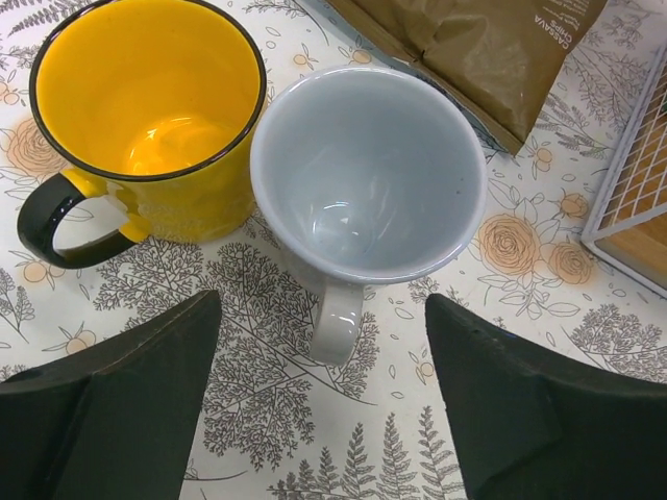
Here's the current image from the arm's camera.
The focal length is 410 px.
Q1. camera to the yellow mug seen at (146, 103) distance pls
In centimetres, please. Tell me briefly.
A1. Looks like 21.3 centimeters.

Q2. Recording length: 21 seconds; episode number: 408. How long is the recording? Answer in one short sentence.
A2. The recording is 21 seconds long.

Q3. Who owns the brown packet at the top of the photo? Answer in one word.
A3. Unknown

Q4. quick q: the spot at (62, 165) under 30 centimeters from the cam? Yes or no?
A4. Yes

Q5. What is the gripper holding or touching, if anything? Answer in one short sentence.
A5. The gripper does not appear to be holding or touching anything.

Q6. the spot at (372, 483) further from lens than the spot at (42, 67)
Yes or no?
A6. Yes

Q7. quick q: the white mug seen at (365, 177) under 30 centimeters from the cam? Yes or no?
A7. Yes

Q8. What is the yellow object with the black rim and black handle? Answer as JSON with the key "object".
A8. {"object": "mug"}

